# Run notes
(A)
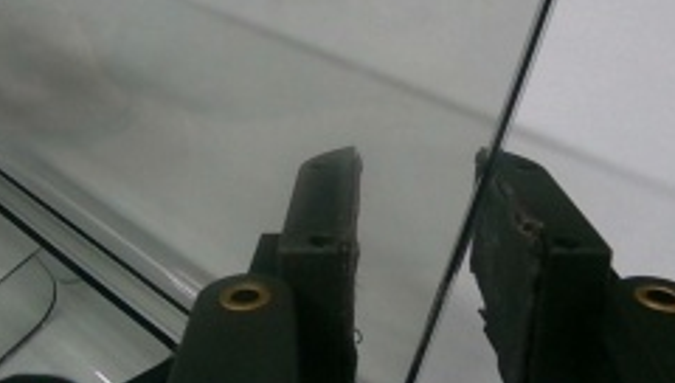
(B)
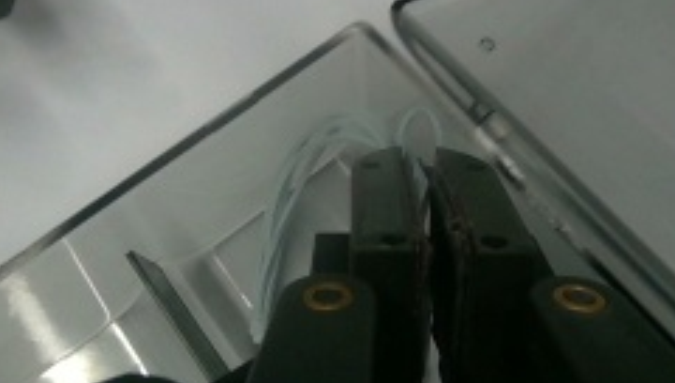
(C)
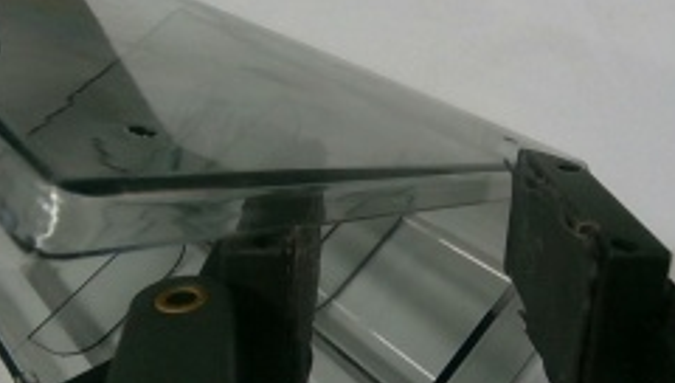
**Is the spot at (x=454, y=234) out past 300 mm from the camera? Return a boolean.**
False

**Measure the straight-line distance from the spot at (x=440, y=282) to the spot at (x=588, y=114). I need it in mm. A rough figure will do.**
82 mm.

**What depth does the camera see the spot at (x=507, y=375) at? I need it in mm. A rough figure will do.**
167 mm.

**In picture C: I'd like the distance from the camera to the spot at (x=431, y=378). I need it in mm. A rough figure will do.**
173 mm.

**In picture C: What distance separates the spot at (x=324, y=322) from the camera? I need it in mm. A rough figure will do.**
194 mm.

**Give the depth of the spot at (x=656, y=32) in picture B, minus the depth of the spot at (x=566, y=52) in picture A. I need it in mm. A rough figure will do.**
-90 mm.

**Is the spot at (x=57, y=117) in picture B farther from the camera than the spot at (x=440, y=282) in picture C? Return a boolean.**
False

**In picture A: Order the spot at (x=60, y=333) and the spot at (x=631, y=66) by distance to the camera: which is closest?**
The spot at (x=60, y=333).

